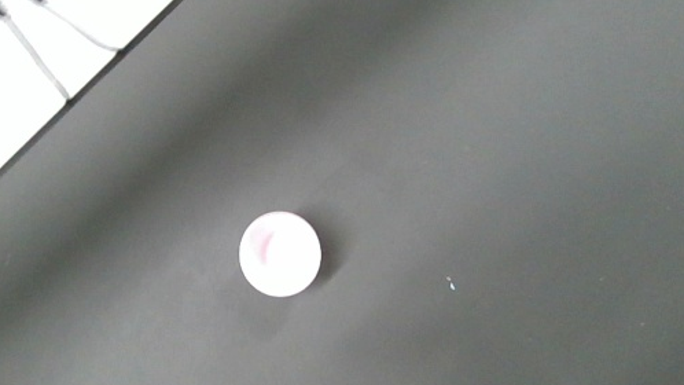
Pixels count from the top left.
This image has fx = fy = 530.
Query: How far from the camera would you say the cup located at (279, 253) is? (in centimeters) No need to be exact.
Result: Depth: 54cm.
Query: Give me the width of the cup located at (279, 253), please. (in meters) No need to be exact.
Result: 0.08m, roughly.
